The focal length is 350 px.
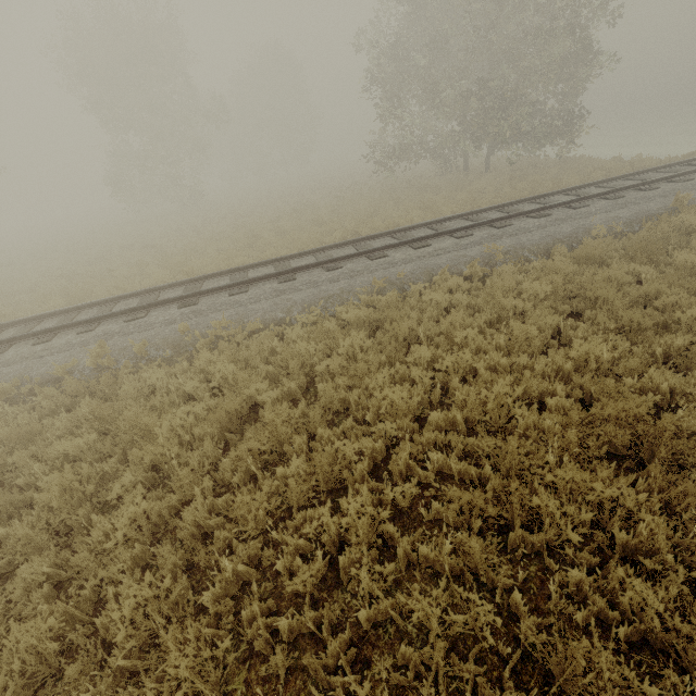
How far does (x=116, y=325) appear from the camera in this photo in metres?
9.11

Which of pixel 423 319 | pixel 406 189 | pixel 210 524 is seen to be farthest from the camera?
pixel 406 189

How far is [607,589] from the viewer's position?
2992 millimetres

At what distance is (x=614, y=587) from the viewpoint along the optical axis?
2.95m

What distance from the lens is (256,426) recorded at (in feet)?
19.2

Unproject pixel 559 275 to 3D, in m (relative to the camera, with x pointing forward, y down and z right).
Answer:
(7.10, -1.47, 4.31)

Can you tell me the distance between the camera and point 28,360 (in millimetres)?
8484

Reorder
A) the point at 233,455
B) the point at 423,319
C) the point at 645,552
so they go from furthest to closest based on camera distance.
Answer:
the point at 423,319, the point at 233,455, the point at 645,552

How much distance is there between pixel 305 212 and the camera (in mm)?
21219

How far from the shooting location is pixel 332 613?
311cm

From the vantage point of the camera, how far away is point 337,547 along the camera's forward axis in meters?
3.86

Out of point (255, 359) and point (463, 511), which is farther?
point (255, 359)

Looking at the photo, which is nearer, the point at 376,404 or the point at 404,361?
the point at 376,404

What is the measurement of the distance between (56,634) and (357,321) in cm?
624

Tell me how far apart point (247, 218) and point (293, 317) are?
16314mm

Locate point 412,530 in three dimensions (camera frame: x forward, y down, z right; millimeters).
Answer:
(3879, 2030, 721)

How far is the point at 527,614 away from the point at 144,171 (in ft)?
114

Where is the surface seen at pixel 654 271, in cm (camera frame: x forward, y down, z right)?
(763, -168, 671)

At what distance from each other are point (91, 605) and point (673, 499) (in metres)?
6.06

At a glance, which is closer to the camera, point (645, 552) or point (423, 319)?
point (645, 552)

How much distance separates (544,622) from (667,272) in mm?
7671

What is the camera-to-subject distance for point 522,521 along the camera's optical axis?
369 cm
